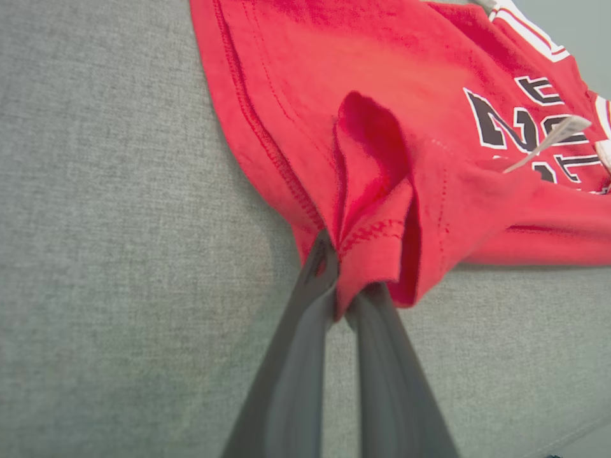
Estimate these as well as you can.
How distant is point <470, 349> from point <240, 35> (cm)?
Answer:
19.3 centimetres.
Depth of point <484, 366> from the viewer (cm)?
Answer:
15.4 centimetres.
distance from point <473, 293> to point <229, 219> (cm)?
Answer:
13.1 centimetres.
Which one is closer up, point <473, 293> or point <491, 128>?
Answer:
Point <473, 293>.
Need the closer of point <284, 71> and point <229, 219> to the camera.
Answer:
Point <229, 219>.
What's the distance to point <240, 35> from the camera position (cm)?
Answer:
14.8 centimetres.
